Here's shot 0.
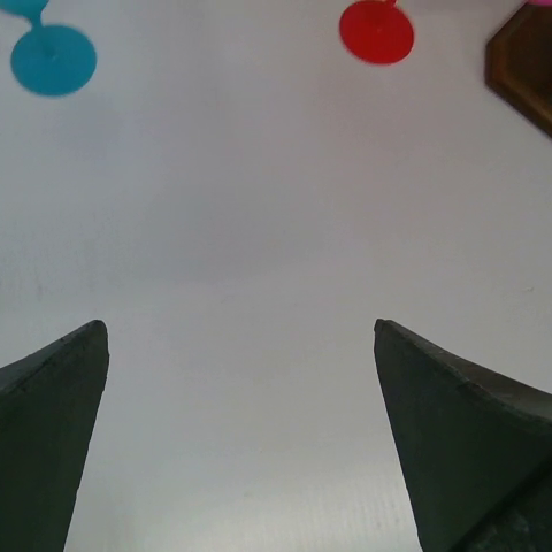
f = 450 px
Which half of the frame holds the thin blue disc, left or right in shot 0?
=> Left
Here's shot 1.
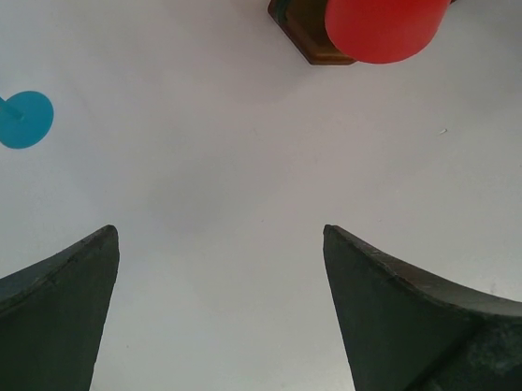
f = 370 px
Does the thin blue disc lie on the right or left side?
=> Left
